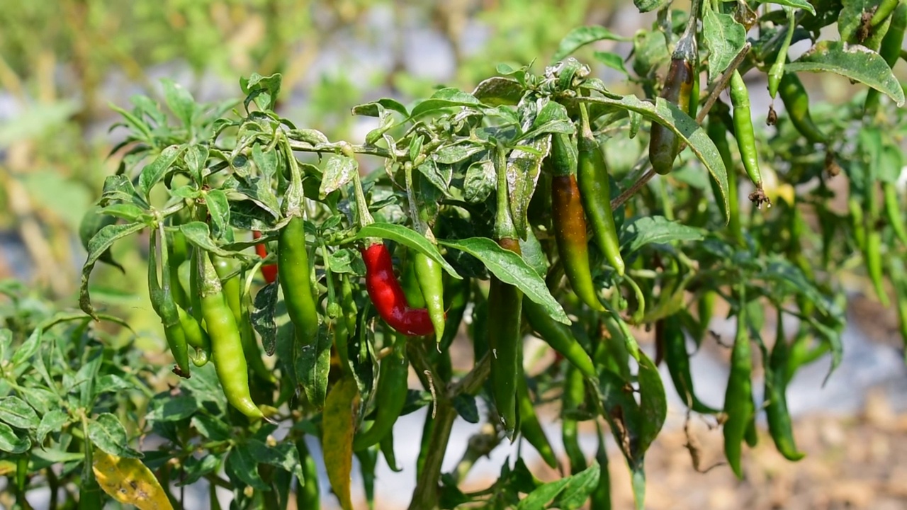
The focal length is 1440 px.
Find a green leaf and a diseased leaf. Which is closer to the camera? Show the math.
Green leaf: at (681, 129), depth ≈ 47.9 cm
Diseased leaf: at (583, 40), depth ≈ 61.9 cm
Compare the depths: 47.9 < 61.9
Closer: green leaf
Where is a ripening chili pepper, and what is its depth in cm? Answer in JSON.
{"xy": [504, 343], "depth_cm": 50.6}
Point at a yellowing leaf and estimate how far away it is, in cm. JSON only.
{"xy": [129, 482], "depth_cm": 54.1}
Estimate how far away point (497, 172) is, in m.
0.479
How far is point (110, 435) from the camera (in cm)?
53.6
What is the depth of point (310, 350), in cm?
49.5
